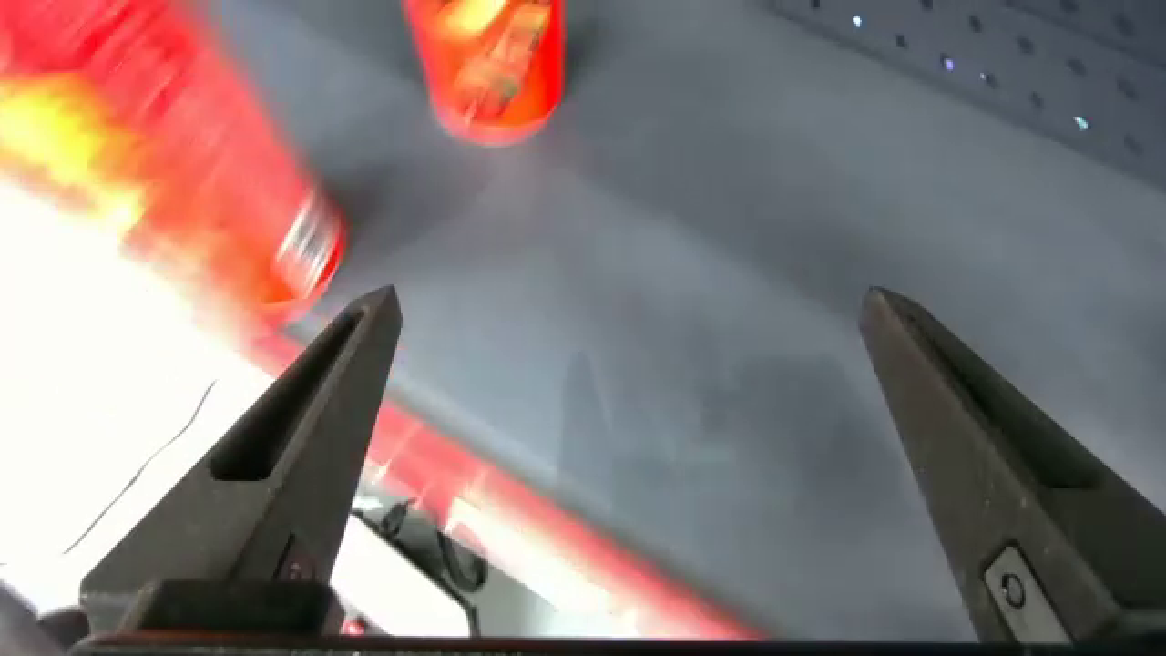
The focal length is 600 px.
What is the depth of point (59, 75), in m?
0.137
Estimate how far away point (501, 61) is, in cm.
25.2
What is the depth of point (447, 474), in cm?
24.8
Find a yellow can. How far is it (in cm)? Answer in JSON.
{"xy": [481, 62], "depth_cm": 25.1}
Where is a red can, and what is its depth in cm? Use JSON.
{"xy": [183, 164], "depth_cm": 17.4}
